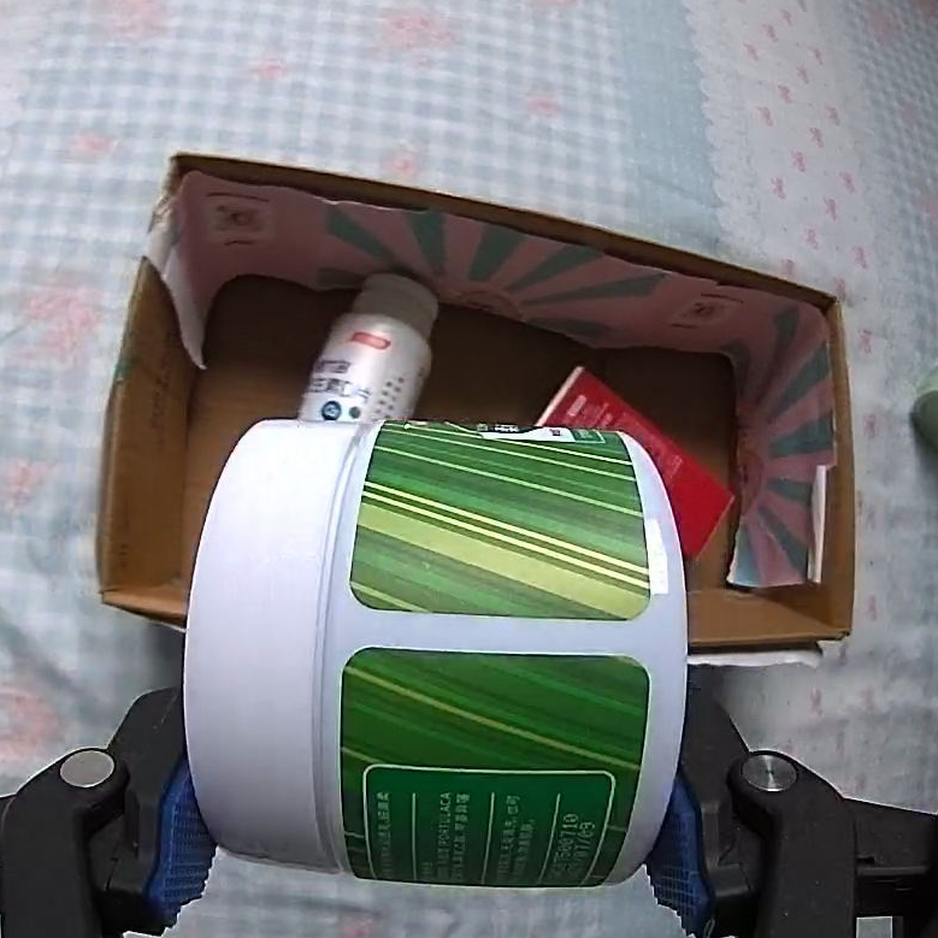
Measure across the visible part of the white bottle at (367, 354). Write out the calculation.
Physical size ≈ 5.0 cm
Opposite edges: (326, 336), (427, 380)
Size in pixels = √((427 - 326)² + (380 - 336)²) = 110 px
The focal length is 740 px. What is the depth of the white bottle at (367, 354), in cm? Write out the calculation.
Depth = focal length · physical size / size in pixels = 740 · 5.0 / 110 = 33.6 cm
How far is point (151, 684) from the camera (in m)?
0.33
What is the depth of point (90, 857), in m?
0.07
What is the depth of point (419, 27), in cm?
39.3
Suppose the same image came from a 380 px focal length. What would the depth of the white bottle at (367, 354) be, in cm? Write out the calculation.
Depth = focal length · physical size / size in pixels = 380 · 5.0 / 110 = 17.3 cm
